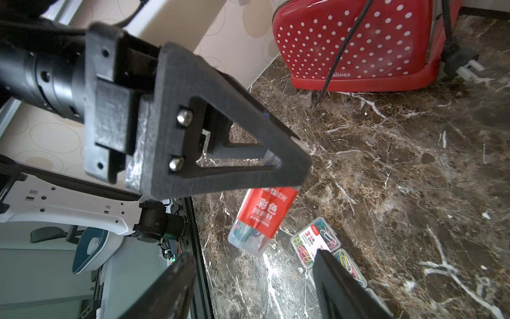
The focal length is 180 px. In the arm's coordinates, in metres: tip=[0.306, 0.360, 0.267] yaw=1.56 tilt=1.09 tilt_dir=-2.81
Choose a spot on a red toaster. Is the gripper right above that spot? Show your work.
Red toaster: at (359, 41)
Spot straight below the gripper: (343, 267)
Offset right in the image: about 0.110 m
Offset up in the image: about 0.283 m
Image right, in the arm's axes = (cos(yaw), sin(yaw)) = (cos(1.56), sin(1.56)) = (0.011, 1.000)
Image up, in the arm's axes = (-sin(yaw), cos(yaw)) = (-1.000, 0.011)
Move = offset right * image right + offset up * image up = 0.110 * (0.011, 1.000) + 0.283 * (-1.000, 0.011) = (-0.282, 0.113) m
Goal = tip + move = (0.306, 0.360) + (-0.282, 0.113) = (0.024, 0.473) m
Length of the move = sqrt((-0.282)^2 + 0.113^2) = 0.304 m
Lined up (within 0.02 m)? 0.304 >= 0.02, so no
